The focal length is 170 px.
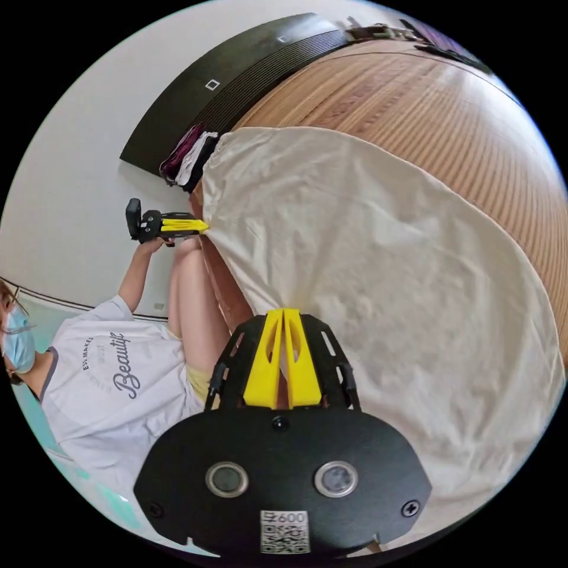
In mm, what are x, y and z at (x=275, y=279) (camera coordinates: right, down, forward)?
(-9, -12, 173)

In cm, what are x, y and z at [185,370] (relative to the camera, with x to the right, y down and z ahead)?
(-20.9, 16.8, 29.6)

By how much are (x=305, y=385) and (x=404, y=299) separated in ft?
0.310

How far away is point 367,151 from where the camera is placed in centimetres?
12.7

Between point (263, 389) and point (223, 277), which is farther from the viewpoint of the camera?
point (223, 277)

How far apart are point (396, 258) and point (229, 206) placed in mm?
271

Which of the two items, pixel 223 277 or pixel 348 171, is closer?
pixel 348 171

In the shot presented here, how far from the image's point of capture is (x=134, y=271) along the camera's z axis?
0.319 m

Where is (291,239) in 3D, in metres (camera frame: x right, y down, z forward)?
(0.008, -0.054, 0.171)

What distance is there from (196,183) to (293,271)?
2.172ft

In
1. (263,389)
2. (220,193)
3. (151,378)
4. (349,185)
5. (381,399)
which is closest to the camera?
(263,389)

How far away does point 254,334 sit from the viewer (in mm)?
90

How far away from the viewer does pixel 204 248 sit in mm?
302

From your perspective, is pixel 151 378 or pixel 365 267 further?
pixel 151 378

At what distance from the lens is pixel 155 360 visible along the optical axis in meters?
0.259

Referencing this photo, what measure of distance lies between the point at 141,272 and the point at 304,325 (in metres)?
0.447

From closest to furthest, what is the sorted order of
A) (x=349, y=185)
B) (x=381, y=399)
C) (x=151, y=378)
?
1. (x=381, y=399)
2. (x=349, y=185)
3. (x=151, y=378)

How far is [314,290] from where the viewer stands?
147 mm

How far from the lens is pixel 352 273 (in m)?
0.130

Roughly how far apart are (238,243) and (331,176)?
144 millimetres

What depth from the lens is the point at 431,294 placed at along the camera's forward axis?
91 millimetres

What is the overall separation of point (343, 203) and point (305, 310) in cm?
10.9

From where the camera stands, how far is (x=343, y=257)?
136 millimetres
